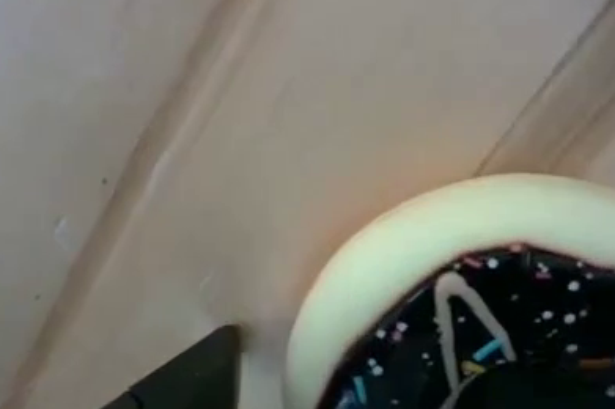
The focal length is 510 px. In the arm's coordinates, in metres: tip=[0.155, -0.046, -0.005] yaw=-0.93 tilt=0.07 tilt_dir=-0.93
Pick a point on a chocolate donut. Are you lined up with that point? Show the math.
Chocolate donut: at (513, 345)
Where the gripper would land: (351, 353)
Offset right in the picture ~ 0.022 m
Offset up in the picture ~ 0.015 m
Picture right, in the arm's axes = (cos(yaw), sin(yaw)) = (cos(-0.93), sin(-0.93)) = (0.598, -0.802)
Picture up, in the arm's axes = (-sin(yaw), cos(yaw)) = (0.802, 0.598)
Move = offset right * picture right + offset up * picture up = 0.022 * (0.598, -0.802) + 0.015 * (0.802, 0.598) = (0.025, -0.009) m
Target = tip + move = (0.155, -0.046) + (0.025, -0.009) = (0.180, -0.055) m
Length of the move = sqrt(0.025**2 + (-0.009)**2) = 0.027 m
Lined up (within 0.02 m)? 0.027 >= 0.02, so no
